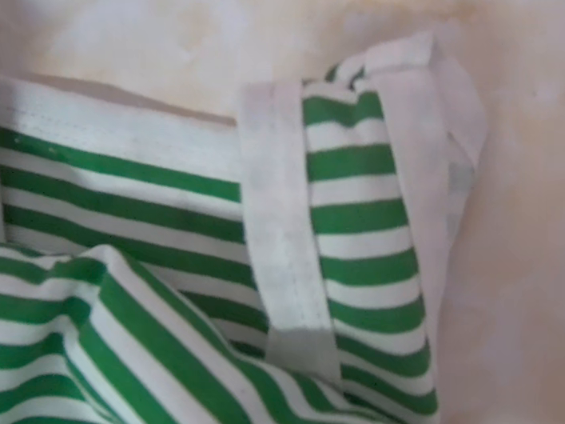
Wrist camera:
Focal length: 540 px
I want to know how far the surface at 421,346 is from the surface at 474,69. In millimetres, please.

56 mm

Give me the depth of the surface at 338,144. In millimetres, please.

99 mm

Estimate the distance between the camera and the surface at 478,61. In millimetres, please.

111 mm

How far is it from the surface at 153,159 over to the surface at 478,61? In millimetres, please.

78 mm

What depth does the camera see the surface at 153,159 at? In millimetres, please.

137 mm

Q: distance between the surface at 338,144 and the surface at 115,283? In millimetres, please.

51 mm

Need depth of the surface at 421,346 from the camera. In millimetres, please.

98 mm

